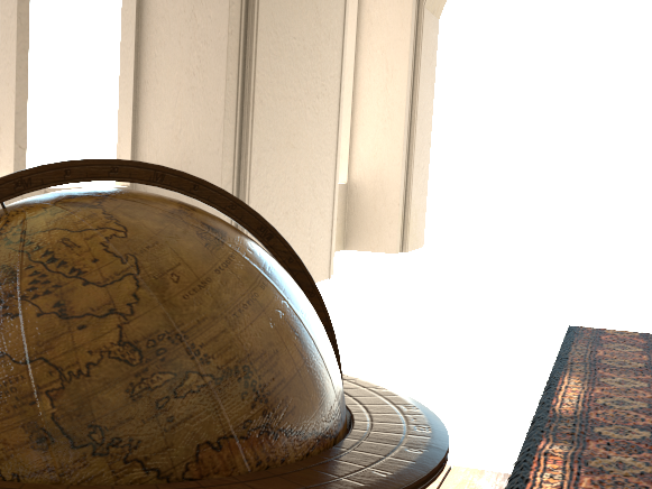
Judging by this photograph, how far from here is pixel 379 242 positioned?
17.0 meters

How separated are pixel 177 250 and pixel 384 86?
15459 mm

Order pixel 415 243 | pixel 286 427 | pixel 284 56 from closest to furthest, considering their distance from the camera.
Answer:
pixel 286 427 → pixel 284 56 → pixel 415 243

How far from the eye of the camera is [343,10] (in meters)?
12.4

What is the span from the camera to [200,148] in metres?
9.30

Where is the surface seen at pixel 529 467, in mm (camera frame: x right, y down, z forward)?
(998, 1097, 4910)

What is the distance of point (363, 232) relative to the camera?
55.9 feet

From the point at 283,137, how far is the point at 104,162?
8.86m

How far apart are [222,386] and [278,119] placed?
29.7ft

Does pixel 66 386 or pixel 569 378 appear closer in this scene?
pixel 66 386

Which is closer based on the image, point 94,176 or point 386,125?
point 94,176

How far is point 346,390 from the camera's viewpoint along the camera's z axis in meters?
2.08

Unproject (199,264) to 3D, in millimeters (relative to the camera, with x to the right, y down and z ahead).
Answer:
(-205, 32, 1599)

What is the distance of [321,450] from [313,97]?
10.1 m

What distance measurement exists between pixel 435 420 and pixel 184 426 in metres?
0.61

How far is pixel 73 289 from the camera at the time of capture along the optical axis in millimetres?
1490

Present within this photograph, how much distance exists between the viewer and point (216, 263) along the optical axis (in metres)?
1.62

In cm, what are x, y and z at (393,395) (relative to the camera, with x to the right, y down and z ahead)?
(14, 31, 207)

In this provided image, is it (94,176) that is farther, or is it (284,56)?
(284,56)

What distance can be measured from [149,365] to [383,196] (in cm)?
1553

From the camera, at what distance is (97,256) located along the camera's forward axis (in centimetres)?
154

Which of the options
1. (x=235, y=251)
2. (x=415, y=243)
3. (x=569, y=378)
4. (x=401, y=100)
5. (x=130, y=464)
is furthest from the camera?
(x=415, y=243)

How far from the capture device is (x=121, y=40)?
9379 millimetres
